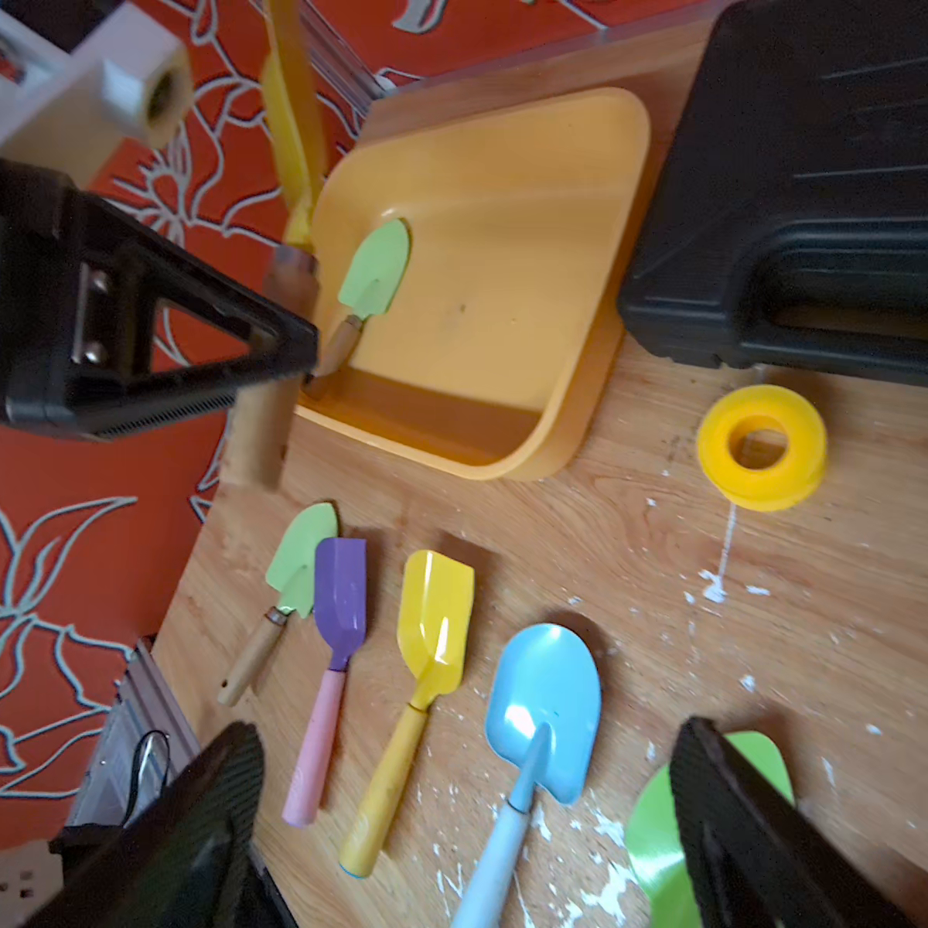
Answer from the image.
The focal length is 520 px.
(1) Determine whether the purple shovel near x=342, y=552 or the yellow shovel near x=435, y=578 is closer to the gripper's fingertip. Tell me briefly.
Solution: Closest is the yellow shovel.
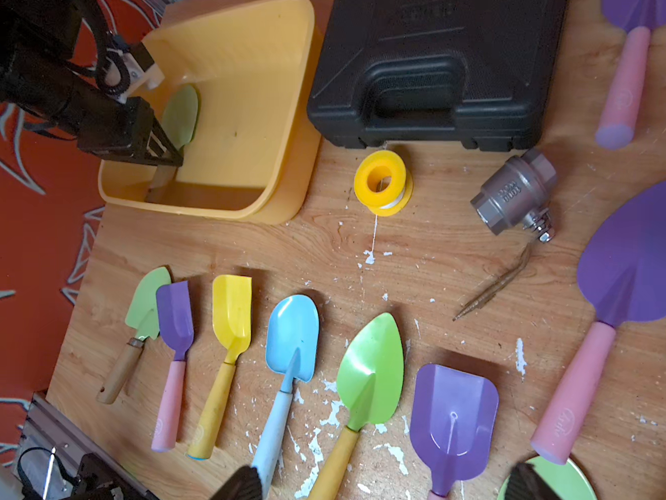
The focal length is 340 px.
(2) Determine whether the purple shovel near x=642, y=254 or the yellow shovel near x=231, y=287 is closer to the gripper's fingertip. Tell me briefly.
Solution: Closest is the purple shovel.
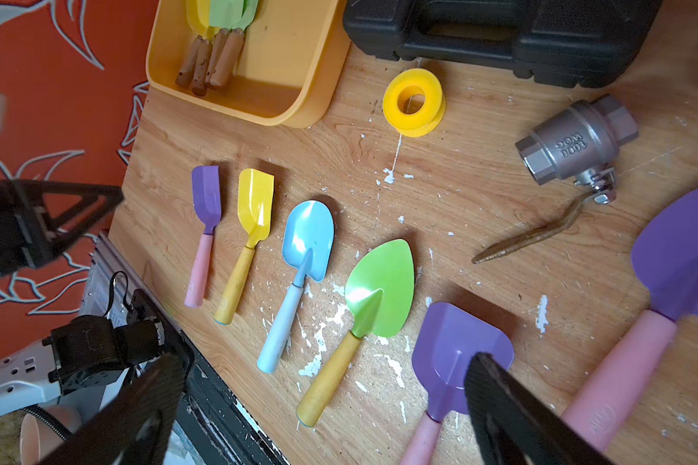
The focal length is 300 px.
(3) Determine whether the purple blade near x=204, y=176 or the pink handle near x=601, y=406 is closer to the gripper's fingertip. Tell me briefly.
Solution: Closest is the pink handle.
